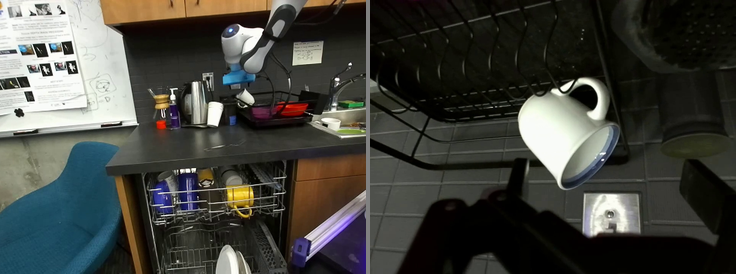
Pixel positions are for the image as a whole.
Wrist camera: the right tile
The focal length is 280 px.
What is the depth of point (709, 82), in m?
0.252
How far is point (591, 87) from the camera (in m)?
0.331
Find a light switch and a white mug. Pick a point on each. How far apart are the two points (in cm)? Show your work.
Light switch: at (612, 207), depth ≈ 32.4 cm
White mug: at (555, 127), depth ≈ 29.0 cm
Offset in the image plane ≈ 11.3 cm
Depth offset = 32.4 - 29.0 = 3.4 cm
Total distance = √(offset in the image plane² + depth offset²) = √(11.3² + 3.4²) = 11.8 cm
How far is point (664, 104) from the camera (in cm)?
26.3
